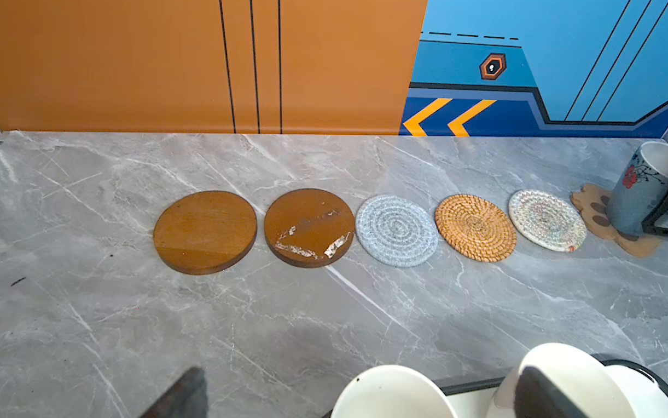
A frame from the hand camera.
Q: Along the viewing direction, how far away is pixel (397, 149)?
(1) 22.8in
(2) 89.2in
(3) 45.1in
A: (1)
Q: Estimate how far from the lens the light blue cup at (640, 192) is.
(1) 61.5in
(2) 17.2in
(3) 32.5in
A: (2)
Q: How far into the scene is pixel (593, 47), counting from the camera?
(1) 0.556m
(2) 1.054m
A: (1)
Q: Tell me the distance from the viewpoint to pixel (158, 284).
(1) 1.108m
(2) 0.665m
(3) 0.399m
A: (3)
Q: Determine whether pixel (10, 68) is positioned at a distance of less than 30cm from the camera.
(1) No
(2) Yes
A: (1)
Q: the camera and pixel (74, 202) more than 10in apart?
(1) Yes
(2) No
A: (1)
